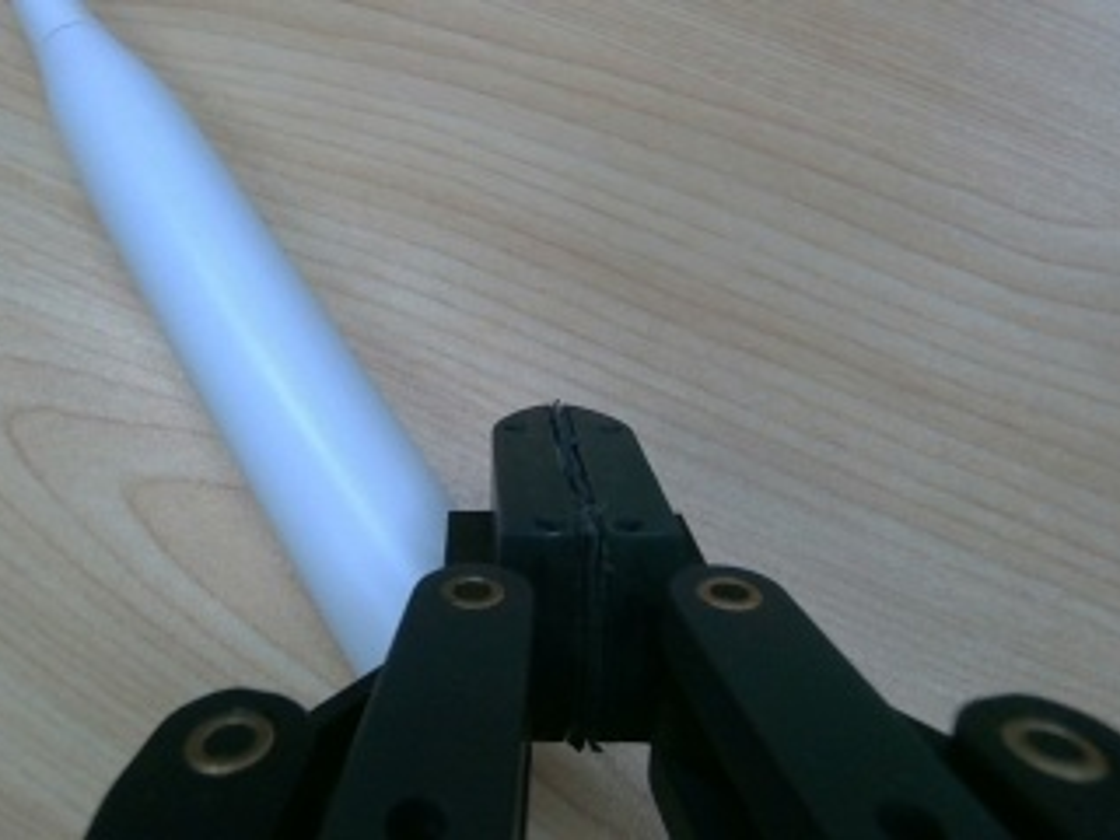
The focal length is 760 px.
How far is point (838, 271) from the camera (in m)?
0.147
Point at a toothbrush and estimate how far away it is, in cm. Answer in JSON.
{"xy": [239, 330], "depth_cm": 12.9}
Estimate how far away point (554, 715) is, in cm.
8.0
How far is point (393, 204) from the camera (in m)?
0.154
